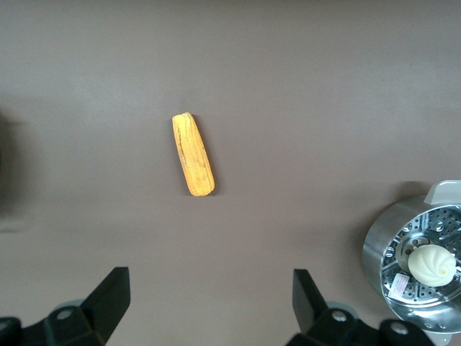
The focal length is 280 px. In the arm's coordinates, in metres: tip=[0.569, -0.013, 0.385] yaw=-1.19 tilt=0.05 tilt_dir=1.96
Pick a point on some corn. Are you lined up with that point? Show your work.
Corn: pixel (189, 143)
Going straight down, the gripper lands at: (233, 181)
Error right in the picture ≈ -0.076 m
Error up in the picture ≈ 0.076 m
Picture right, in the arm's axes = (cos(yaw), sin(yaw)) = (cos(-1.19), sin(-1.19)) = (0.372, -0.928)
Picture up, in the arm's axes = (-sin(yaw), cos(yaw)) = (0.928, 0.372)
Move = error right * picture right + error up * picture up = -0.076 * (0.372, -0.928) + 0.076 * (0.928, 0.372) = (0.042, 0.099) m
Target = tip + move = (0.569, -0.013) + (0.042, 0.099) = (0.611, 0.086) m
Length of the move = sqrt(0.042^2 + 0.099^2) = 0.108 m
Lined up (within 0.02 m)? 0.108 >= 0.02, so no
